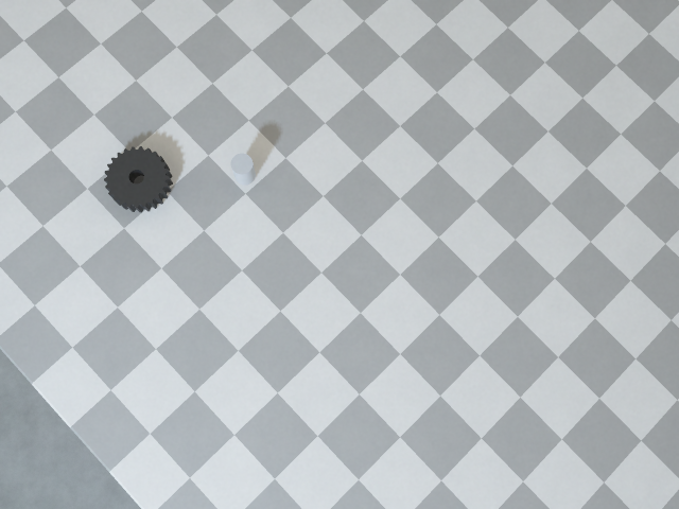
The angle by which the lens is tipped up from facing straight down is 11°.
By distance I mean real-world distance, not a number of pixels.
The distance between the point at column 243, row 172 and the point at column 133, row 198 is 87 mm.
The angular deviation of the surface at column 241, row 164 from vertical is 90°.
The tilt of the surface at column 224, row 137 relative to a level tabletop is 0°.
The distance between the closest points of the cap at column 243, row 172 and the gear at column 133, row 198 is 48 mm.
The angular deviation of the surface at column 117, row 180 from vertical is 90°.
